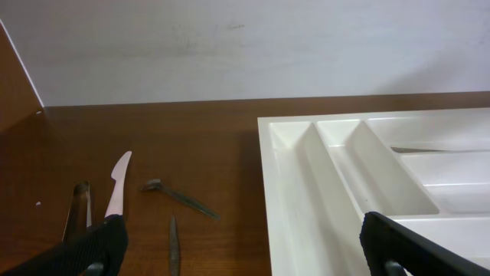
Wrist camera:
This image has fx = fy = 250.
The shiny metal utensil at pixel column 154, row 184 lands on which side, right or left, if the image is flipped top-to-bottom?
left

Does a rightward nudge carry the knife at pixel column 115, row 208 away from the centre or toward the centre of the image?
toward the centre

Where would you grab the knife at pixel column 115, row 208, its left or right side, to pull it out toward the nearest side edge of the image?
left

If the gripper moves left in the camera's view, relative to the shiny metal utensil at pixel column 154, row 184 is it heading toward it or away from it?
toward it

